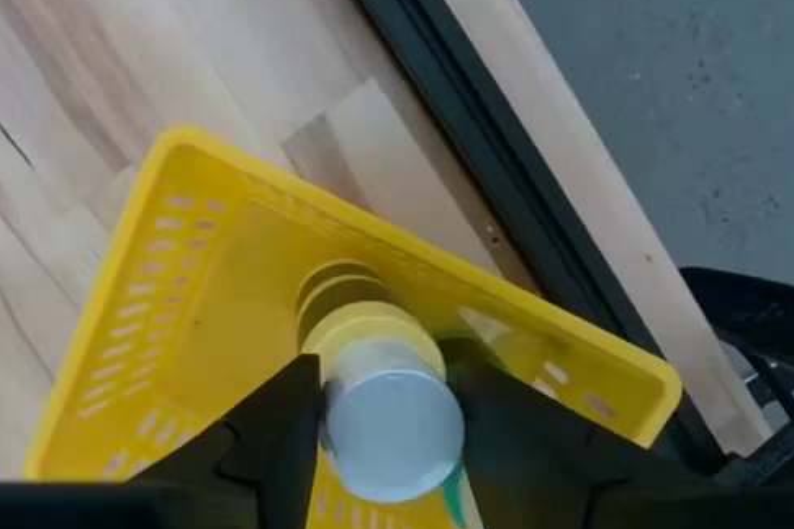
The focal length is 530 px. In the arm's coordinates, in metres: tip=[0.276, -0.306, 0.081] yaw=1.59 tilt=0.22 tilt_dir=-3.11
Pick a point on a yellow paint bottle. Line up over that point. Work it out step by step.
Yellow paint bottle: at (380, 405)
Where the gripper would land: (390, 377)
Offset right in the image ≈ -0.004 m
Offset up in the image ≈ 0.001 m
Image right, in the arm's axes = (cos(yaw), sin(yaw)) = (cos(1.59), sin(1.59)) = (-0.019, 1.000)
Image up, in the arm's axes = (-sin(yaw), cos(yaw)) = (-1.000, -0.019)
Move = offset right * image right + offset up * image up = -0.004 * (-0.019, 1.000) + 0.001 * (-1.000, -0.019) = (-0.001, -0.004) m
New position = tip + move = (0.276, -0.306) + (-0.001, -0.004) = (0.275, -0.310) m
Distance to move = sqrt((-0.001)^2 + (-0.004)^2) = 0.004 m
Lined up before the move (within 0.02 m)? 0.004 < 0.02, so yes
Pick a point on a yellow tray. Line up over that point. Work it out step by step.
Yellow tray: at (144, 300)
Where the gripper would land: (390, 377)
Offset right in the image ≈ -0.070 m
Offset up in the image ≈ 0.007 m
Image right, in the arm's axes = (cos(yaw), sin(yaw)) = (cos(1.59), sin(1.59)) = (-0.019, 1.000)
Image up, in the arm's axes = (-sin(yaw), cos(yaw)) = (-1.000, -0.019)
Move = offset right * image right + offset up * image up = -0.070 * (-0.019, 1.000) + 0.007 * (-1.000, -0.019) = (-0.006, -0.070) m
New position = tip + move = (0.276, -0.306) + (-0.006, -0.070) = (0.270, -0.376) m
Distance to move = sqrt((-0.006)^2 + (-0.070)^2) = 0.070 m
Lined up before the move (within 0.02 m)? 0.070 >= 0.02, so no
